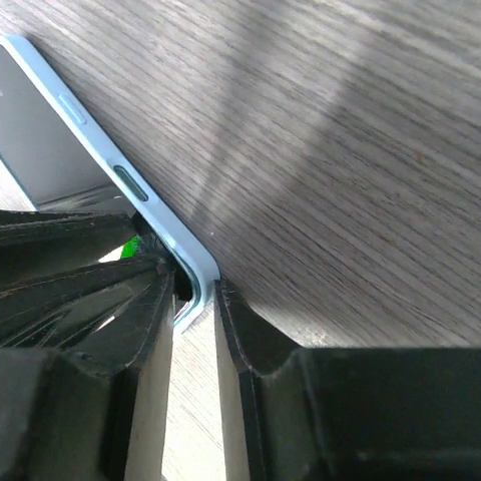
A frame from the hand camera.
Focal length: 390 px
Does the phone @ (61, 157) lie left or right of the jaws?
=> Left, I think.
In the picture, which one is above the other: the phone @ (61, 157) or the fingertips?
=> The phone @ (61, 157) appears above the fingertips in the picture.
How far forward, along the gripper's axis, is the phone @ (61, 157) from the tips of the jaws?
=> 54 millimeters ahead.
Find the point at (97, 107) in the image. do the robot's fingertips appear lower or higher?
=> In the image, the robot's fingertips appear lower than the point at (97, 107).
